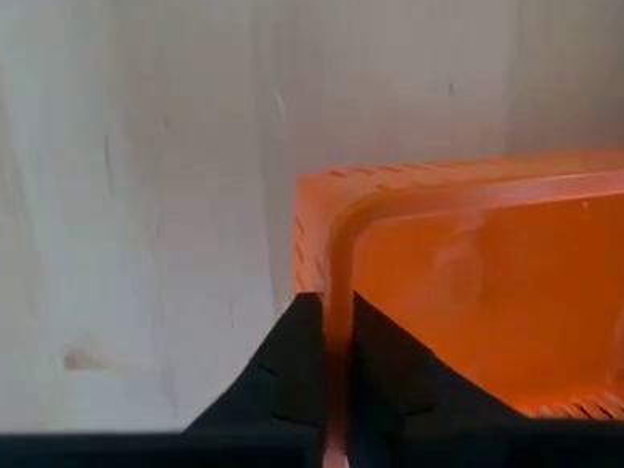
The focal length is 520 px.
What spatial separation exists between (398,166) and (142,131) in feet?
0.325

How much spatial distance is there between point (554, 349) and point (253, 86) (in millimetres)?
151

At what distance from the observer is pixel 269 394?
63mm

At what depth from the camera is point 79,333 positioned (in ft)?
0.718

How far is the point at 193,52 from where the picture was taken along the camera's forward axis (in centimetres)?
18.6

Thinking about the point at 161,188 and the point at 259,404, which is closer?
the point at 259,404

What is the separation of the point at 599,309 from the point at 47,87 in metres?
0.224

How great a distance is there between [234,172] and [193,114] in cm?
2.7

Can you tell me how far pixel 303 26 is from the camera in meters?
0.186

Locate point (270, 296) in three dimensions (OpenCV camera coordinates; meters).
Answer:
(-0.018, 0.026, 0.217)

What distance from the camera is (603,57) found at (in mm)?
194

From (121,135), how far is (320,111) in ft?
0.253

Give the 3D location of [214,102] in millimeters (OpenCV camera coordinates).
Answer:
(-37, -50, 192)

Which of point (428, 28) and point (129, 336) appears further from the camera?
point (129, 336)

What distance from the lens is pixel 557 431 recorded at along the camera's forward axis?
3.6 centimetres

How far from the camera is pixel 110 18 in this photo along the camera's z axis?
182mm

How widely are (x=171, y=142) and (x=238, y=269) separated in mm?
58

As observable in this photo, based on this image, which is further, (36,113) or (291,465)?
(36,113)

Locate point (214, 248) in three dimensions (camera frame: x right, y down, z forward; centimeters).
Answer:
(-4.0, 0.6, 21.0)

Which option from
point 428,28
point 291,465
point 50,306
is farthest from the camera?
point 50,306

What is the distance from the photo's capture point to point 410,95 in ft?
0.640

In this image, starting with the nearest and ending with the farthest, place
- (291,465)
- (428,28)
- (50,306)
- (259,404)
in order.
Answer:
(291,465) < (259,404) < (428,28) < (50,306)

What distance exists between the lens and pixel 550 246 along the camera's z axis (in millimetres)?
190
